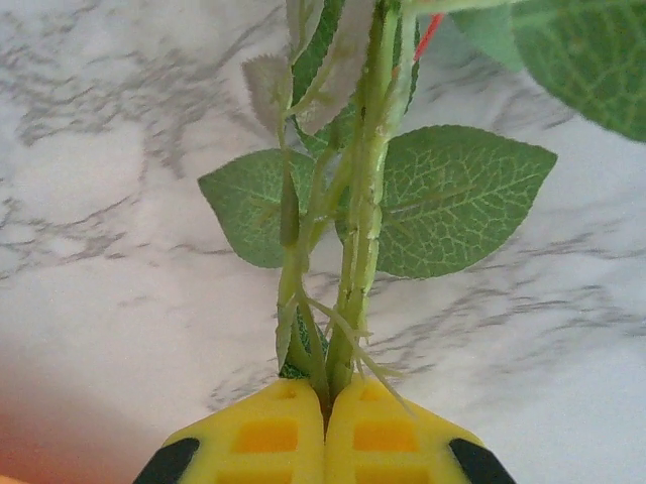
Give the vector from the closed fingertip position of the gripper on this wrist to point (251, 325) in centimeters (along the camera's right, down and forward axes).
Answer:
(-2.1, -1.3, 2.1)

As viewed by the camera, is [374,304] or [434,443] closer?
[434,443]

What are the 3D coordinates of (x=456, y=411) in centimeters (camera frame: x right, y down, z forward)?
(4.0, 4.9, 11.7)

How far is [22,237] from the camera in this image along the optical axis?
111mm

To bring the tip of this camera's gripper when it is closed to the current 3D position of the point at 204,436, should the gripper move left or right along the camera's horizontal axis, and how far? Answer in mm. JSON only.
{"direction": "left", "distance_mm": 20}

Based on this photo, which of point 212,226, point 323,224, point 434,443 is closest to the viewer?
point 434,443

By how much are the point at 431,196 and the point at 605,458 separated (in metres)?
0.101

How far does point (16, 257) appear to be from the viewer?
0.112 metres

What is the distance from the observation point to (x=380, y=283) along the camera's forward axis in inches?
4.37

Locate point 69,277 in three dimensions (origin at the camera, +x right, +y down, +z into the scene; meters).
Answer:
(-0.072, 0.009, 0.113)

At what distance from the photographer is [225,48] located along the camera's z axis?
0.336 feet

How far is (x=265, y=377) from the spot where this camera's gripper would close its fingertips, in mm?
29

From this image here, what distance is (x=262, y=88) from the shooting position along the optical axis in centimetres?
9.8

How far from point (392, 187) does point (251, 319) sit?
0.183ft

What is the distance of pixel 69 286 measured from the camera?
4.45 inches

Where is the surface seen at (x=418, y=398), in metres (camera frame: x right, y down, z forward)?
(0.028, 0.045, 0.116)

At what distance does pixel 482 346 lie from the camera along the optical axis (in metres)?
0.113

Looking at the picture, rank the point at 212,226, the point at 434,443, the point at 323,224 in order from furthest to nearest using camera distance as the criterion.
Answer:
the point at 212,226, the point at 323,224, the point at 434,443

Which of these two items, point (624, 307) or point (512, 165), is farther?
point (624, 307)

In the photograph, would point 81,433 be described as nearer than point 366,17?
No

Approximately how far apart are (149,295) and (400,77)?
0.088 metres

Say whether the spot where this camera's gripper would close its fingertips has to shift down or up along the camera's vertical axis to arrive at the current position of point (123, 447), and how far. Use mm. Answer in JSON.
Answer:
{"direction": "down", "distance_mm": 26}

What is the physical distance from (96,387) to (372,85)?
4.52 inches

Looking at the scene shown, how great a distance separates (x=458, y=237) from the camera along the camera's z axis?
8.8 cm

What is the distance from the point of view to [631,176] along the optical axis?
10.6 centimetres

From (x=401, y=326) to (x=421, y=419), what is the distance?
44 mm

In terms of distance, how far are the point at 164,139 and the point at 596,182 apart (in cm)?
11.7
